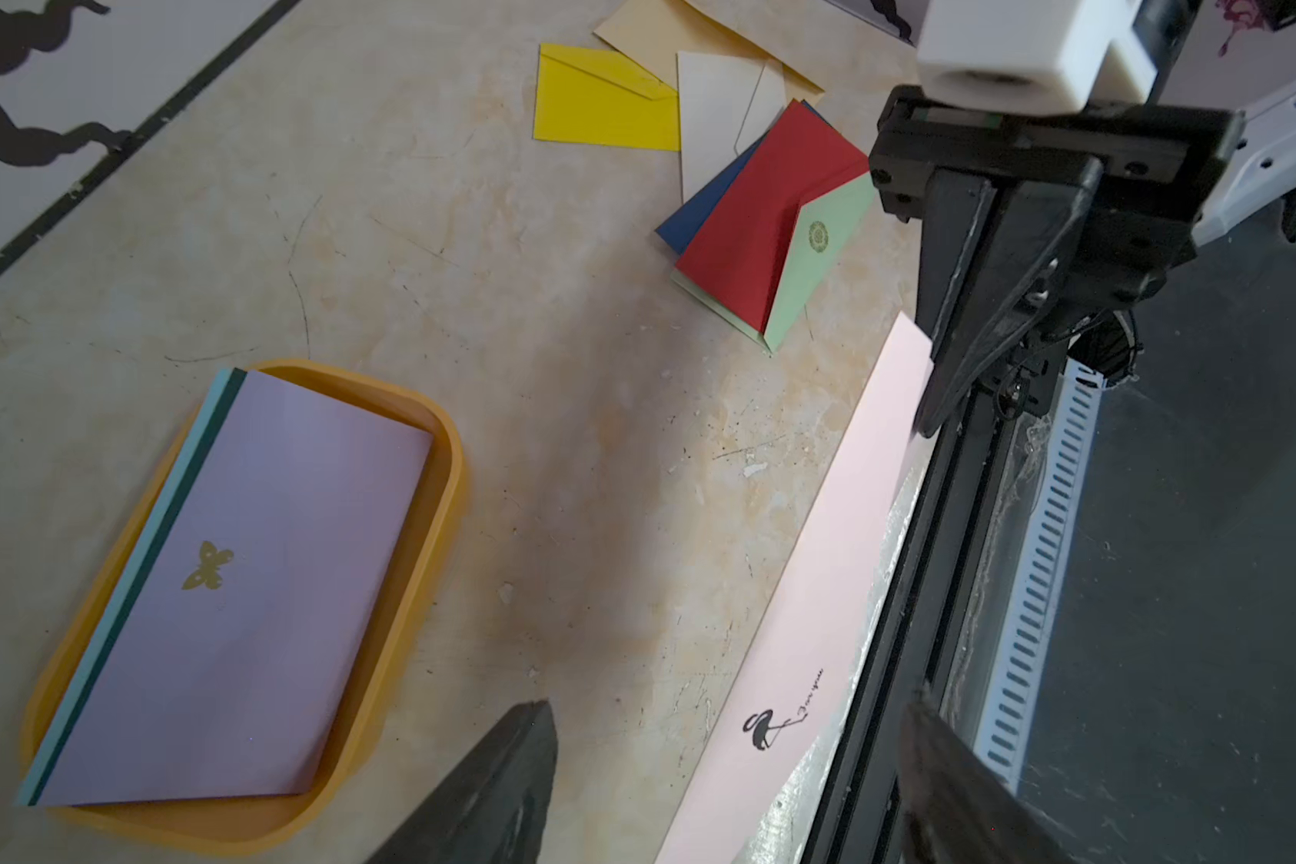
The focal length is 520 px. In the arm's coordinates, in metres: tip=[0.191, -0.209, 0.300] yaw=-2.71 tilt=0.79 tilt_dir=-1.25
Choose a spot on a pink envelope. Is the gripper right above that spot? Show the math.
Pink envelope: pixel (792, 683)
Going straight down, the gripper lands at: (670, 650)
Gap right in the picture ≈ 0.031 m
Gap up in the picture ≈ 0.001 m
Picture right, in the arm's axes = (cos(yaw), sin(yaw)) = (cos(-2.71), sin(-2.71)) = (-0.908, -0.418)
Picture up, in the arm's axes = (-sin(yaw), cos(yaw)) = (0.418, -0.908)
Move = gap right × picture right + gap up × picture up = 0.031 × (-0.908, -0.418) + 0.001 × (0.418, -0.908) = (-0.028, -0.014) m
New position = tip + move = (0.191, -0.209) + (-0.028, -0.014) = (0.163, -0.223) m
Distance to move = √((-0.028)² + (-0.014)²) = 0.031 m
Lined up (within 0.02 m)? 0.031 ≥ 0.02, so no
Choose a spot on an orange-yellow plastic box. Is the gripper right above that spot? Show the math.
Orange-yellow plastic box: pixel (233, 824)
Going straight down, the gripper lands at: (670, 650)
Gap right in the picture ≈ -0.230 m
Gap up in the picture ≈ -0.077 m
Picture right, in the arm's axes = (cos(yaw), sin(yaw)) = (cos(-2.71), sin(-2.71)) = (-0.908, -0.418)
Picture up, in the arm's axes = (-sin(yaw), cos(yaw)) = (0.418, -0.908)
Move = gap right × picture right + gap up × picture up = -0.230 × (-0.908, -0.418) + (-0.077) × (0.418, -0.908) = (0.177, 0.166) m
New position = tip + move = (0.191, -0.209) + (0.177, 0.166) = (0.368, -0.043) m
Distance to move = √(0.177² + 0.166²) = 0.243 m
Lined up (within 0.02 m)? 0.243 ≥ 0.02, so no
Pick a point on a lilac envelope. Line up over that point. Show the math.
Lilac envelope: pixel (212, 702)
Going straight down, the gripper lands at: (670, 650)
Gap right in the picture ≈ -0.257 m
Gap up in the picture ≈ -0.022 m
Picture right, in the arm's axes = (cos(yaw), sin(yaw)) = (cos(-2.71), sin(-2.71)) = (-0.908, -0.418)
Picture up, in the arm's axes = (-sin(yaw), cos(yaw)) = (0.418, -0.908)
Move = gap right × picture right + gap up × picture up = -0.257 × (-0.908, -0.418) + (-0.022) × (0.418, -0.908) = (0.224, 0.127) m
New position = tip + move = (0.191, -0.209) + (0.224, 0.127) = (0.415, -0.082) m
Distance to move = √(0.224² + 0.127²) = 0.257 m
Already lined up (within 0.02 m)? 0.257 ≥ 0.02, so no
